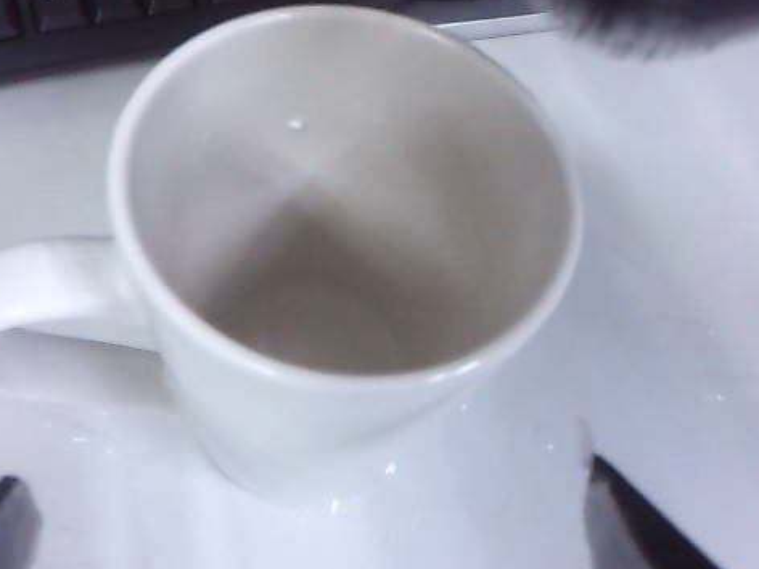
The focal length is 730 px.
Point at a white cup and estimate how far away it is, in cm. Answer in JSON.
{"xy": [348, 216], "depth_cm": 20.3}
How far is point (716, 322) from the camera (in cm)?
27.2
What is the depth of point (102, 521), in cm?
20.4
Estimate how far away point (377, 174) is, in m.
0.188
